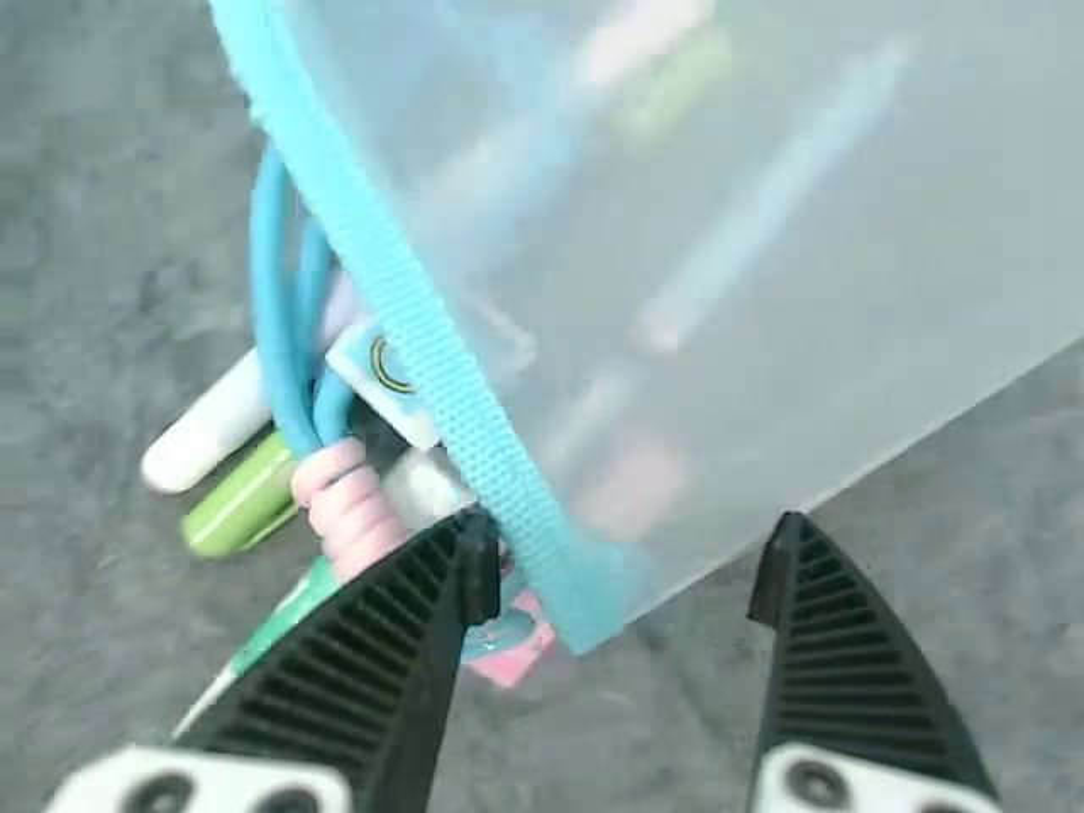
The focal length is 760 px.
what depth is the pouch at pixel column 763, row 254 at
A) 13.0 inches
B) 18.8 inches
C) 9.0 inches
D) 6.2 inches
D
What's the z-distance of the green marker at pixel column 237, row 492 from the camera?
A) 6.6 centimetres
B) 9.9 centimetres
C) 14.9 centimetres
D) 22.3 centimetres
C
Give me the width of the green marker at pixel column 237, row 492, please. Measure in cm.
1.4 centimetres.
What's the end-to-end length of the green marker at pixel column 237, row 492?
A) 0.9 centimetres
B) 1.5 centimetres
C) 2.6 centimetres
C
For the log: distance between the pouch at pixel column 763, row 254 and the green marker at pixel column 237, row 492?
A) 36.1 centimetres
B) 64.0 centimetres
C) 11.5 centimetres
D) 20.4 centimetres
C
